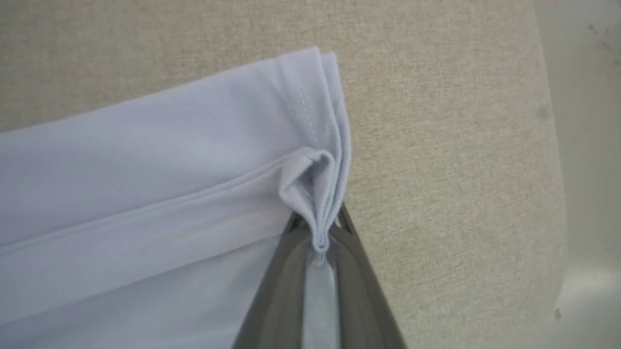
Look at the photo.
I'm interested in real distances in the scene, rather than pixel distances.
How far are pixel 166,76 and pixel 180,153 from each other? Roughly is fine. Somewhere around 4 cm.
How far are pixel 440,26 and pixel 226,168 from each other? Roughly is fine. Somewhere around 16 cm.
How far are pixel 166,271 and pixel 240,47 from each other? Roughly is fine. Somewhere around 12 cm.
